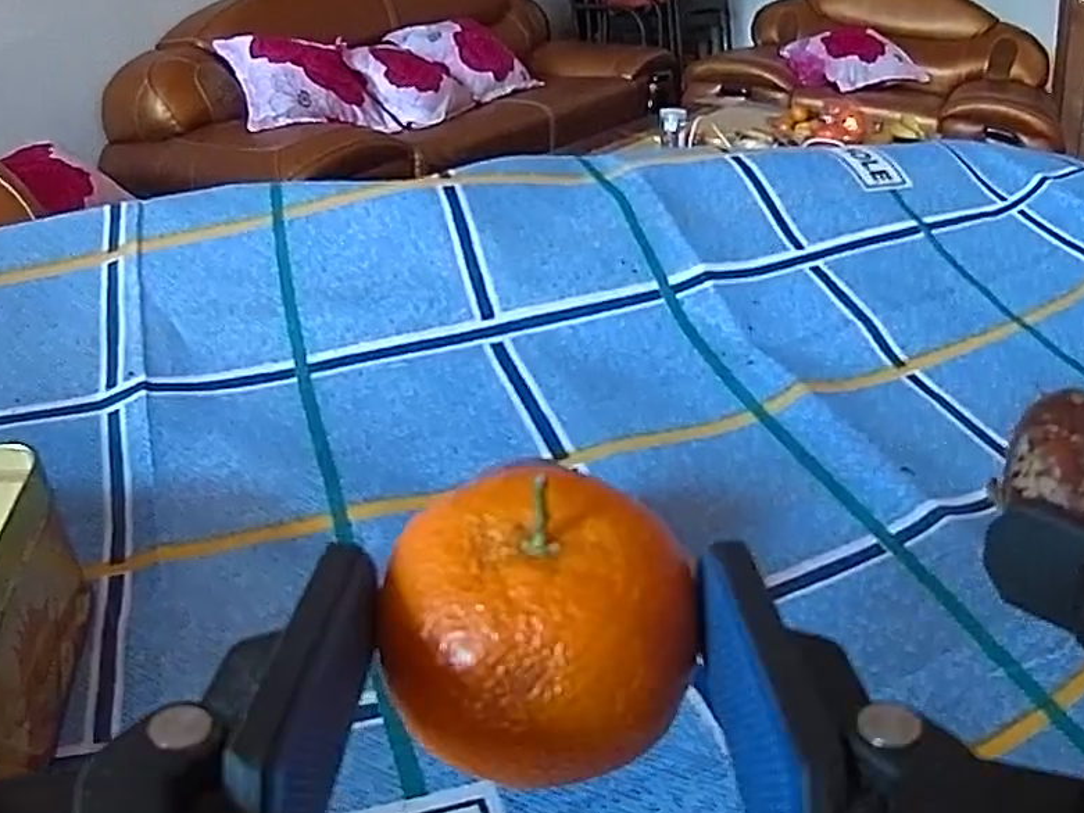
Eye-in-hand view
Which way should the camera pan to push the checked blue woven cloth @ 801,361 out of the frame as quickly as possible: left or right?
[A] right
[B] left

[B]

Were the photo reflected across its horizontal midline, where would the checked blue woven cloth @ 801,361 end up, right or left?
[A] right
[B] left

[A]

